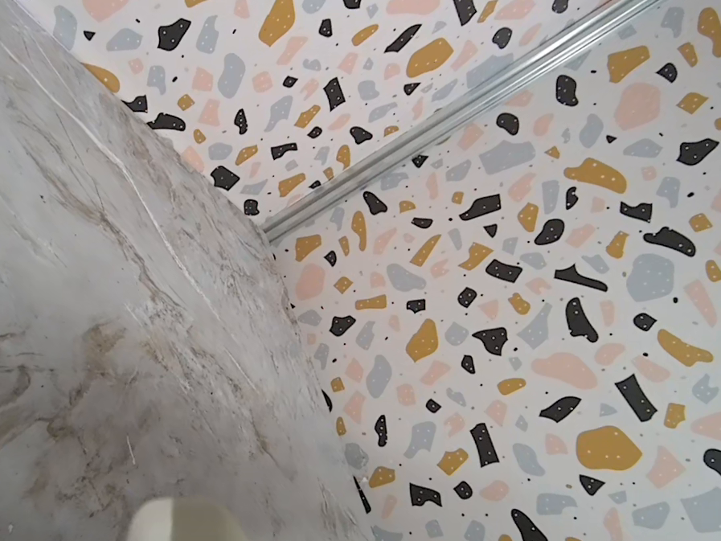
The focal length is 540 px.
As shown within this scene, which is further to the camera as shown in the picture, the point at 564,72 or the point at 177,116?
the point at 564,72

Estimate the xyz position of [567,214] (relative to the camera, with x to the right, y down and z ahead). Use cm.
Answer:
(26.8, -6.7, 87.9)

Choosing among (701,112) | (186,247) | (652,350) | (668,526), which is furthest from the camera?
(701,112)

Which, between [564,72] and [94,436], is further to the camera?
[564,72]

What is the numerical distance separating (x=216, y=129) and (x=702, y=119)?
63.2 cm

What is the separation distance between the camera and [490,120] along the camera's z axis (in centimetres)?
94.2

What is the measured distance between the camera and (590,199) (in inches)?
34.62

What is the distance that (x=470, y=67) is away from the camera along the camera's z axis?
2.912 feet

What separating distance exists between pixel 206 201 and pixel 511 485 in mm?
538

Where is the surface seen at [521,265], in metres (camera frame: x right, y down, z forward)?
(0.210, -0.001, 0.873)

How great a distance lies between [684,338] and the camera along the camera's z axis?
0.807 m

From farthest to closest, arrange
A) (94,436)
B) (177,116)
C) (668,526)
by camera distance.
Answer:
(668,526)
(177,116)
(94,436)

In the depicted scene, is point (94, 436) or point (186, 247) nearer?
point (94, 436)

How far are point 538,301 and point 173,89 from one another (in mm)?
567

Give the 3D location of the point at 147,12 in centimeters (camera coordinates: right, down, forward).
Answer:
(-23.2, -26.1, 56.8)

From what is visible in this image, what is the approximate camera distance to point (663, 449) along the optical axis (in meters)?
0.772

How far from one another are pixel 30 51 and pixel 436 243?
0.634 meters

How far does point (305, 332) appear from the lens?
36.00 inches

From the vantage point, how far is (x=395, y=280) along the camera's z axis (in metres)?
0.907

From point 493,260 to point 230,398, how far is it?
0.506 metres

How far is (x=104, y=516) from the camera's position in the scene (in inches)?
10.62

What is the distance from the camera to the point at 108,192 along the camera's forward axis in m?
0.451

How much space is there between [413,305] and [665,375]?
311 mm
